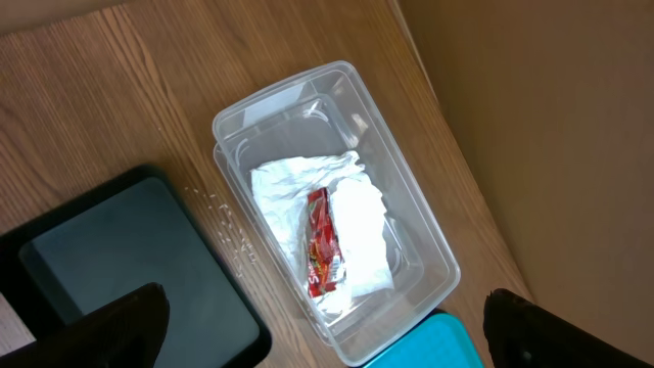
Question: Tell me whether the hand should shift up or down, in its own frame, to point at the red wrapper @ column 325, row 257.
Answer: You'd move down.

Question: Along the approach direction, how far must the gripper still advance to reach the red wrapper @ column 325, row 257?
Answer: Around 0.261 meters forward.

